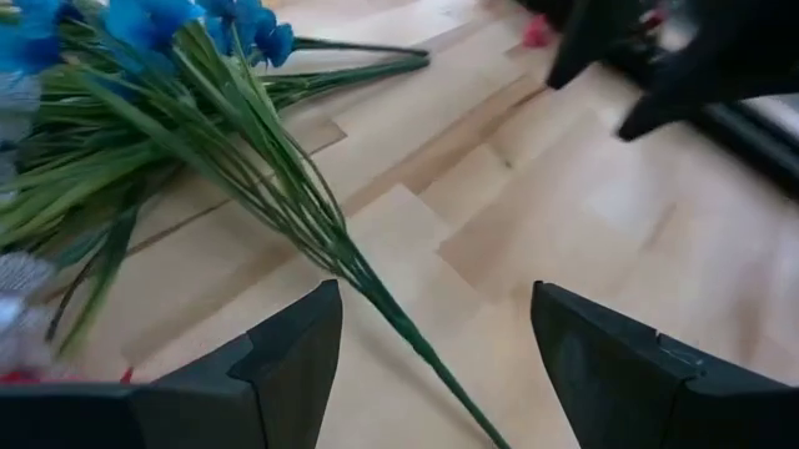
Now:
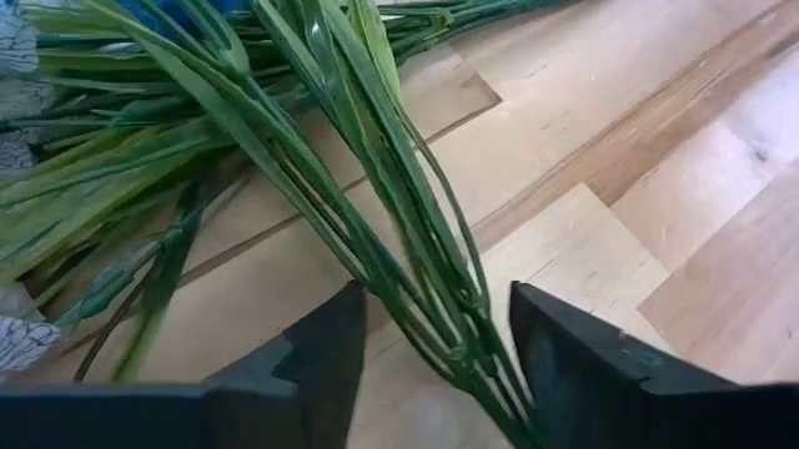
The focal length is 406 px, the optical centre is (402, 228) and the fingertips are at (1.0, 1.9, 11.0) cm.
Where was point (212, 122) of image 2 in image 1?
[155, 144]
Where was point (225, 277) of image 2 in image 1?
[160, 250]
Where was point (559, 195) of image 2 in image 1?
[386, 189]
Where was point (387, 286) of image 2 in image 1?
[291, 229]
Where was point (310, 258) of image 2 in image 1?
[223, 234]
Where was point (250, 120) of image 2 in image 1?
[189, 140]
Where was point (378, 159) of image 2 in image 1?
[281, 161]
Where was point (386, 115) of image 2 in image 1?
[279, 137]
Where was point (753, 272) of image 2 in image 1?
[504, 225]
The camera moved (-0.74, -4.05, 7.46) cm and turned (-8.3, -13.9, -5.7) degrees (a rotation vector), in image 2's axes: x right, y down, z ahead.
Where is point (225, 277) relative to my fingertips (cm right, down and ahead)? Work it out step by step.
Same point in image 1: (160, 250)
Lens distortion: small
Without the rotation = (160, 250) rotated by (8.3, 13.9, 5.7) degrees = (280, 174)
Parallax in y = 174 - 277 = -103 px
Pixels from centre = 174 - 228 = -54 px
Depth = (focal length · move down - pixels from centre · move ahead) / parallax = (406 · (-4.05) - (-54) · 7.46) / (-103) = (-1644.3 - (-402.84)) / (-103) = -1241.46 / (-103) = 12.1 cm
Right of the camera = (x - centre x) · depth / focal length = (225 - 402) · 12.1 / 406 = -5.3 cm
Down from the camera = (y - centre y) · depth / focal length = (277 - 228) · 12.1 / 406 = 1.5 cm
From the fingertips = (right, down, depth) - fingertips = (-5.3, 1.5, 12.1) - (1.0, 1.9, 11.0) = (-6.3, -0.4, 1.1) cm
Would closing now pinch that exact spot? no
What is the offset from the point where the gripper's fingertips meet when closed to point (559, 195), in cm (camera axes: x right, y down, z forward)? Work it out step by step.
Same point in image 1: (386, 189)
Lens distortion: small
Without the rotation = (386, 189) rotated by (8.3, 13.9, 5.7) degrees = (494, 130)
Parallax in x = 494 - 559 = -65 px
Pixels from centre = 494 - 402 = 92 px
Depth = (focal length · move right - pixels from centre · move ahead) / parallax = (406 · (-0.74) - 92 · 7.46) / (-65) = (-300.44 - 686.32) / (-65) = -986.76 / (-65) = 15.2 cm
Right of the camera = (x - centre x) · depth / focal length = (559 - 402) · 15.2 / 406 = 5.9 cm
Down from the camera = (y - centre y) · depth / focal length = (195 - 228) · 15.2 / 406 = -1.2 cm
From the fingertips = (right, down, depth) - fingertips = (5.9, -1.2, 15.2) - (1.0, 1.9, 11.0) = (4.9, -3.1, 4.2) cm
Would closing now pinch that exact spot? no
